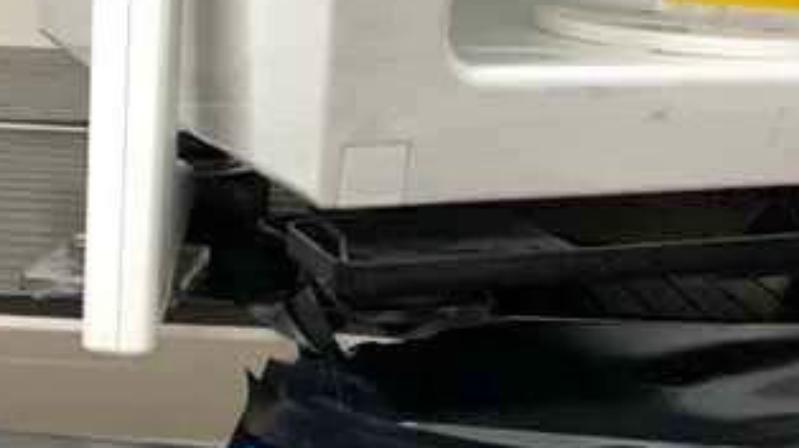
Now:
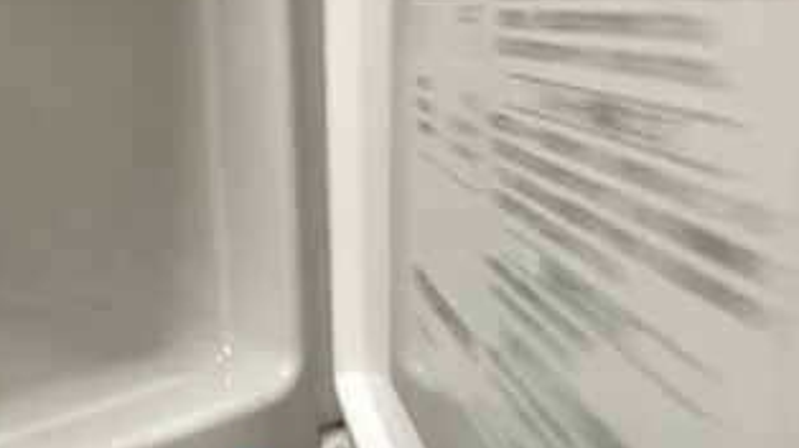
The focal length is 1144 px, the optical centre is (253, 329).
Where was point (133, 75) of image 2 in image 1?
out of view
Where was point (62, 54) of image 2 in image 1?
out of view
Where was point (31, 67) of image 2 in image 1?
out of view
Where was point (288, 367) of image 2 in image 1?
out of view
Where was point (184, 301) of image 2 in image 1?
out of view
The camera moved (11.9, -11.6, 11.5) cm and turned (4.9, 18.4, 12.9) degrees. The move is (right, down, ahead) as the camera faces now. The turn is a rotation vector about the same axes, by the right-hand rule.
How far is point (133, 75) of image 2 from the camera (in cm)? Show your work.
Match in image 1: out of view, so can't triangulate
Estimated depth ≈ 37.4 cm
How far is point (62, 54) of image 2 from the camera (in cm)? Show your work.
Match in image 1: out of view, so can't triangulate
Estimated depth ≈ 40.0 cm
